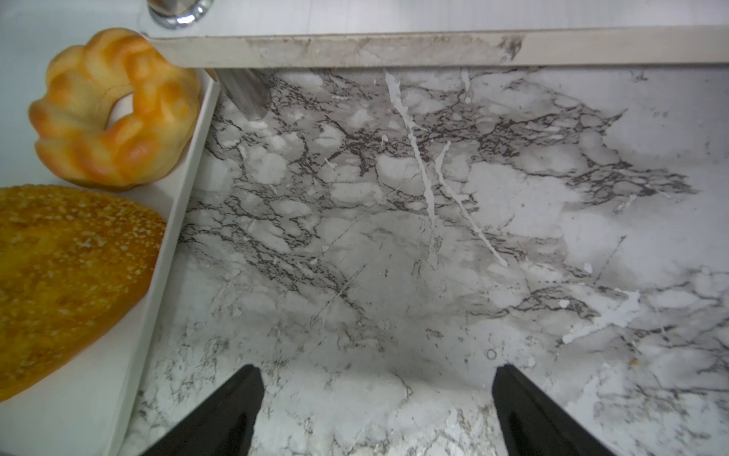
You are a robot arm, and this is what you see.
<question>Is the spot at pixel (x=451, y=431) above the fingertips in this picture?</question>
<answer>no</answer>
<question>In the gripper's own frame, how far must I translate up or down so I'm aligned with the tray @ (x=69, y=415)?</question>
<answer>down: 6.2cm</answer>
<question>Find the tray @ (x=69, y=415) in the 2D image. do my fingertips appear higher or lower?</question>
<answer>higher</answer>
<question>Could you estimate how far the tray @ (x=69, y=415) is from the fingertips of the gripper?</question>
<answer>18.3cm</answer>
